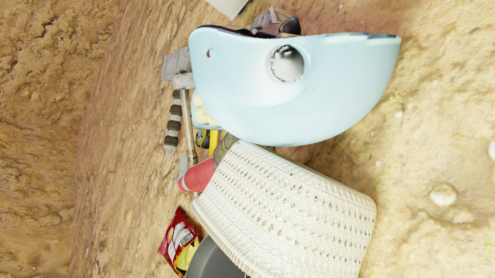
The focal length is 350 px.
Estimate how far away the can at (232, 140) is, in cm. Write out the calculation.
Endpoints: (213, 163), (274, 146)
True size ≈ 11.6 cm
Apparent size = √((274 - 213)² + (163 - 146)²) = 63 px
Distance = focal length × true size / apparent size = 350 × 11.6 / 63 = 64.4 cm
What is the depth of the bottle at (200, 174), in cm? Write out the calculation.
Endpoints: (213, 156), (183, 191)
True size ≈ 9.8 cm
Apparent size = √((213 - 183)² + (191 - 156)²) = 46 px
Distance = focal length × true size / apparent size = 350 × 9.8 / 46 = 74.6 cm
